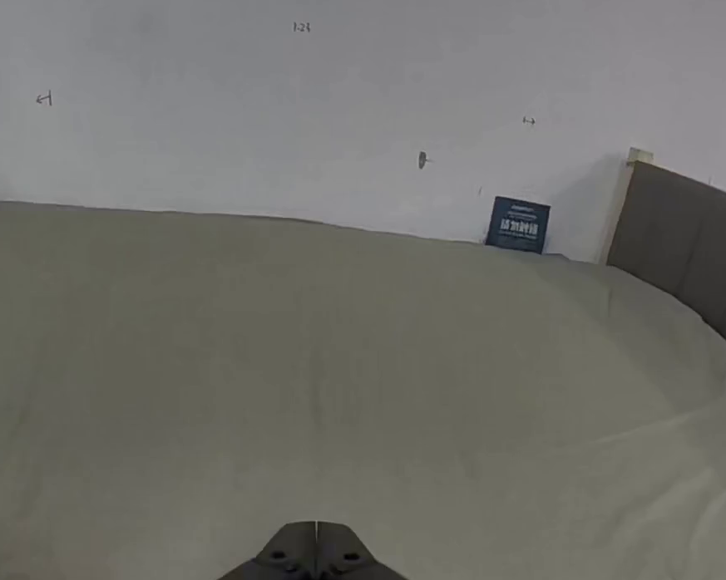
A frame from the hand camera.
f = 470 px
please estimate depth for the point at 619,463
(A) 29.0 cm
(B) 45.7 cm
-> B
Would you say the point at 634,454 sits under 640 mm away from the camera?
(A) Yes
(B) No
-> A
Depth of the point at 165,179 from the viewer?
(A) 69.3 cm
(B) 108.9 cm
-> B
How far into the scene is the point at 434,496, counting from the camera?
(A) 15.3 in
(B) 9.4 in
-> A
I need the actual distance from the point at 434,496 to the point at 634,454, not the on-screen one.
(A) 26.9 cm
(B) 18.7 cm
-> A
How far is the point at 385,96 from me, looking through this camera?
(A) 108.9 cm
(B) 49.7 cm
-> A
